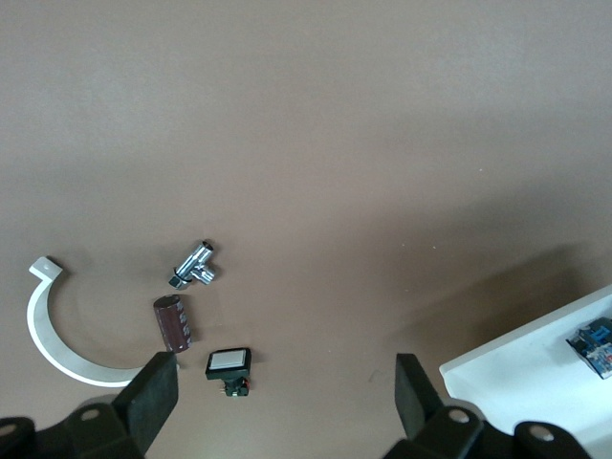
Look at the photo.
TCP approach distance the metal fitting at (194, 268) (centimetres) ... 23.4
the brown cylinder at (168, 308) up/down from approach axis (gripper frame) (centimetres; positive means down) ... 4.1
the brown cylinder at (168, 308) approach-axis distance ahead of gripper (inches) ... 9.3
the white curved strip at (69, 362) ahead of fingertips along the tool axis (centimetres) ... 26.3
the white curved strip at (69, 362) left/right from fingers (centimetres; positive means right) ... -27.5
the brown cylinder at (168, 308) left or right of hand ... left
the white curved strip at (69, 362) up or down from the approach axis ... down
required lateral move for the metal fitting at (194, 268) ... left
